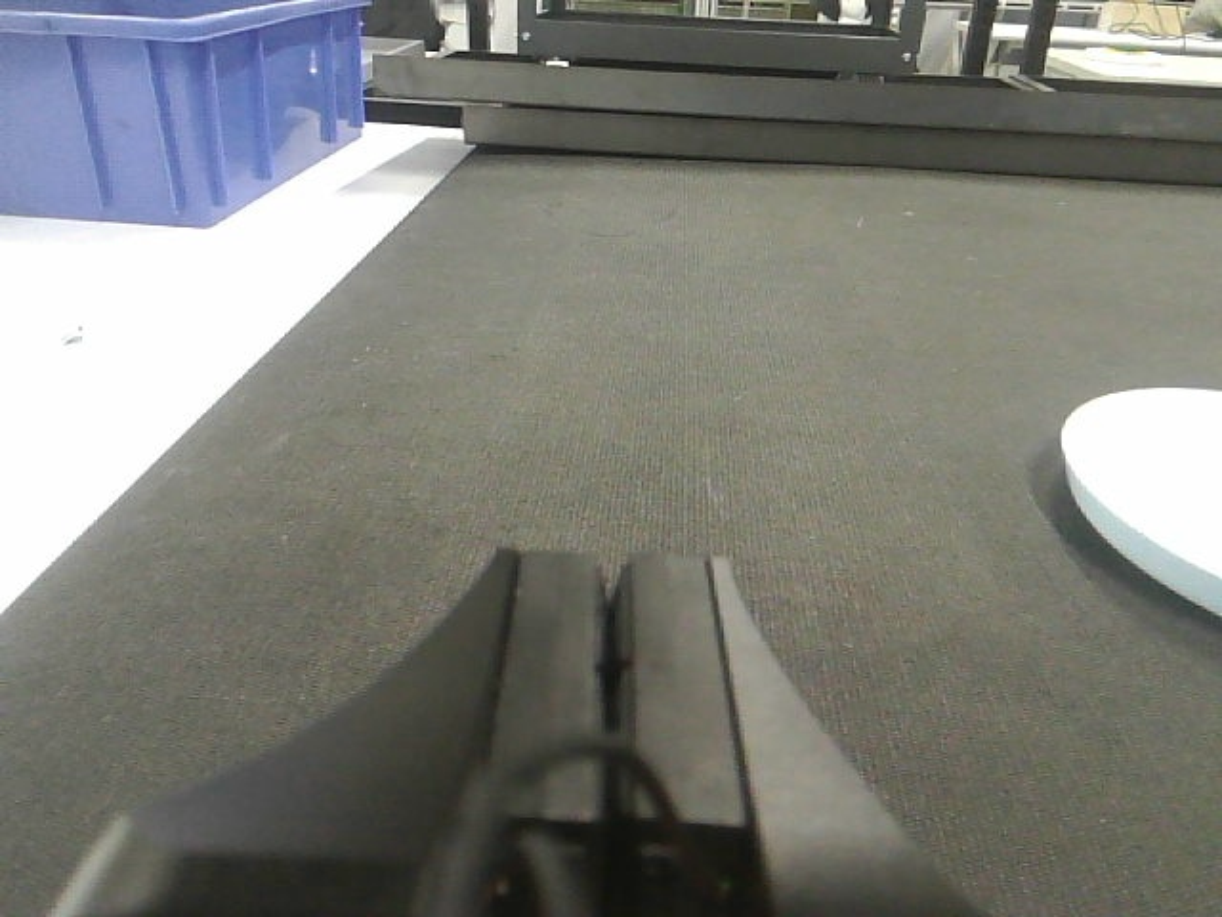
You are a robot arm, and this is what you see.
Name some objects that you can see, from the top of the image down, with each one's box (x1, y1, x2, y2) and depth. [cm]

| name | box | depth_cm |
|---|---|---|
| blue plastic bin | [0, 0, 369, 227] | 76.6 |
| white plate | [1062, 388, 1222, 615] | 40.1 |

